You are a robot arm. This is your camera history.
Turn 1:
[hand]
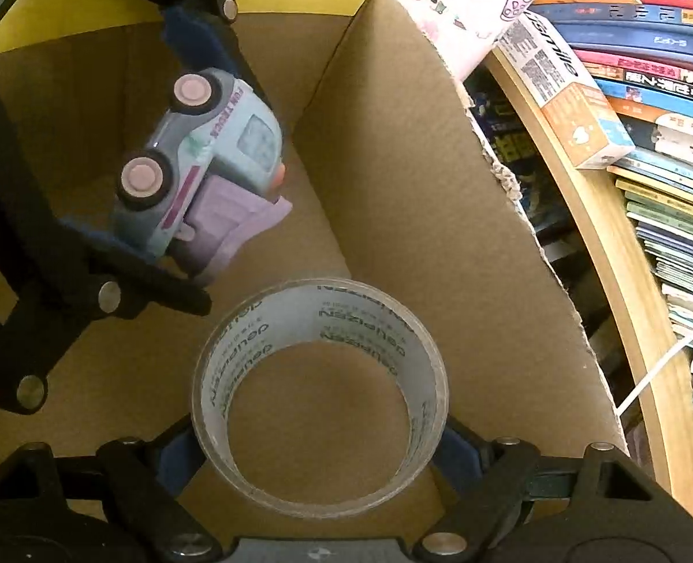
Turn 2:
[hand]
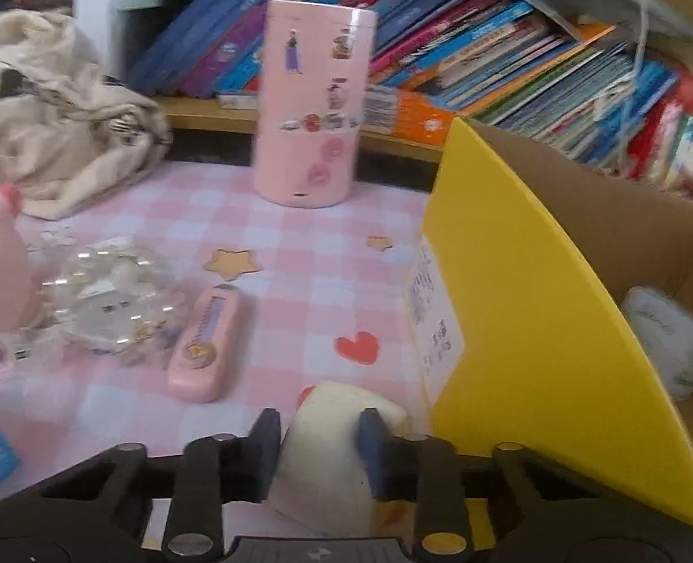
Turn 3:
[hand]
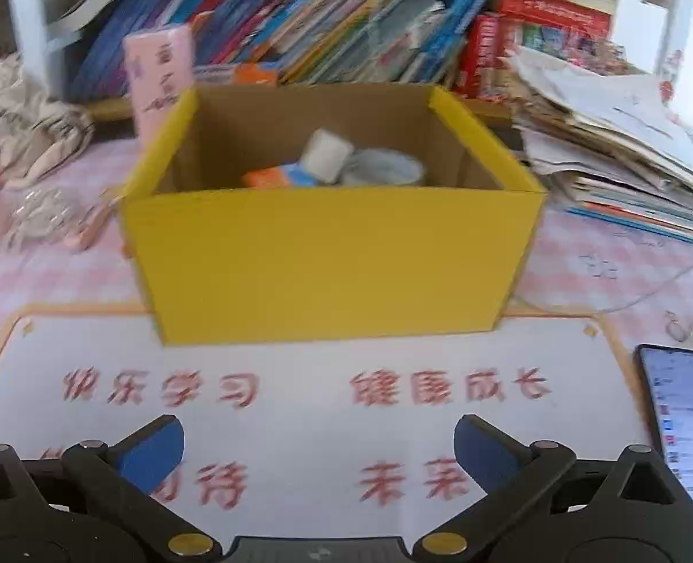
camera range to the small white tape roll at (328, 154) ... 369 mm
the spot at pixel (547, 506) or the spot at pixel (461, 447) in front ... the spot at pixel (547, 506)
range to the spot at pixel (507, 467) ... 100 mm
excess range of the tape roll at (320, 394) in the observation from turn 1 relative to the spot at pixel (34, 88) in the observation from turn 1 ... 80 mm
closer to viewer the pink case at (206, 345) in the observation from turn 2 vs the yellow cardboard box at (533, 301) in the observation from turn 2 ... the yellow cardboard box
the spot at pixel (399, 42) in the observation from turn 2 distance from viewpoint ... 405 mm
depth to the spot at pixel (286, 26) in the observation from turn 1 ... 150 mm
